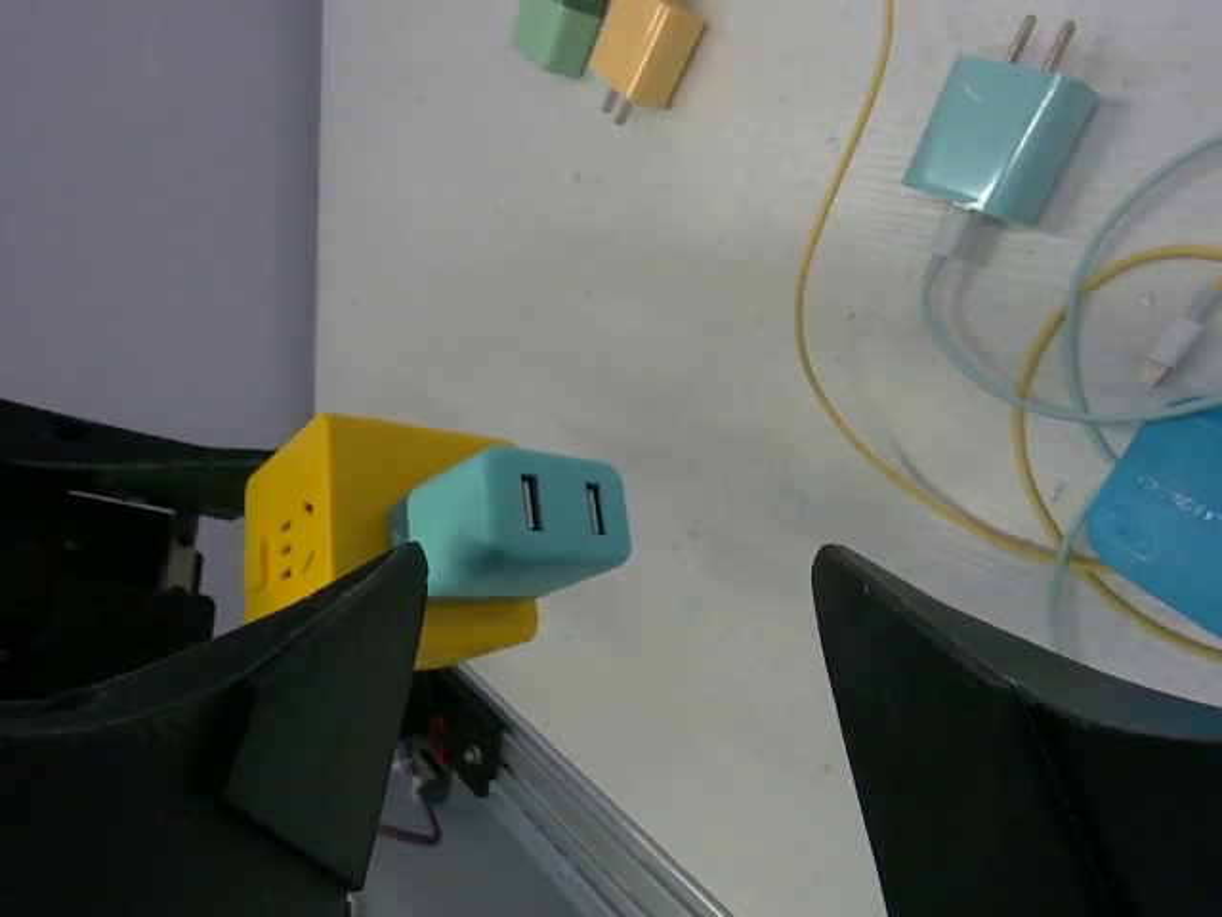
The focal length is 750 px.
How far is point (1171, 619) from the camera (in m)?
0.232
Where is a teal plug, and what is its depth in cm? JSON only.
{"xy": [520, 526], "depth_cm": 15.4}
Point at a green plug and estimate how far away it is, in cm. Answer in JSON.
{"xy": [558, 31], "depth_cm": 37.1}
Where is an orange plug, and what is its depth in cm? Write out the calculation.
Pixel: (653, 54)
Endpoints: (599, 41), (679, 77)
Apparent size = √((679 - 599)² + (77 - 41)²) = 88 px
Actual size ≈ 4.1 cm
Depth = focal length × actual size / apparent size = 750 × 4.1 / 88 = 34.9 cm
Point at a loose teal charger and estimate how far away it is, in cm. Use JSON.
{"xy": [1003, 140], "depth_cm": 22.5}
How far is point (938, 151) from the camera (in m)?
0.240
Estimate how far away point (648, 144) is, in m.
0.368
